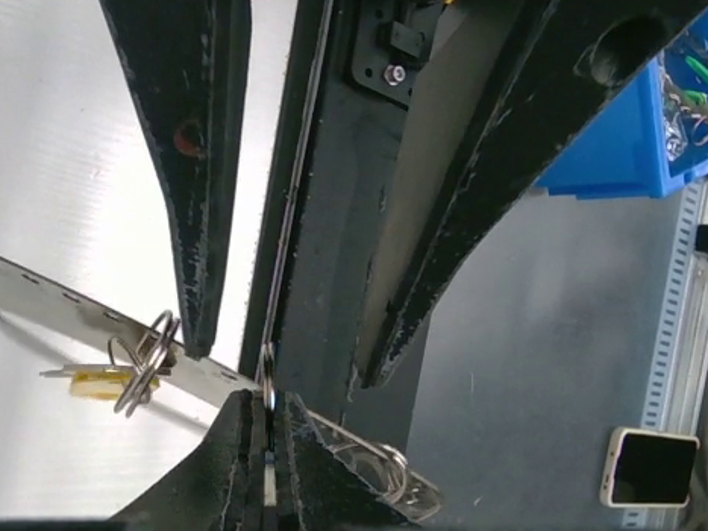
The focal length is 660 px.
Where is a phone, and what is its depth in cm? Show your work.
Pixel: (651, 458)
Endpoints: (644, 507), (654, 431)
Size in pixels = sqrt((654 - 644)^2 + (507 - 431)^2) = 77 px
Real size: about 8.0 cm
Distance from the camera = focal length * real size / size in pixels = 660 * 8.0 / 77 = 68.6 cm
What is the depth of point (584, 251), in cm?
59.8
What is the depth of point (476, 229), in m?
0.104
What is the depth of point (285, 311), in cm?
42.9
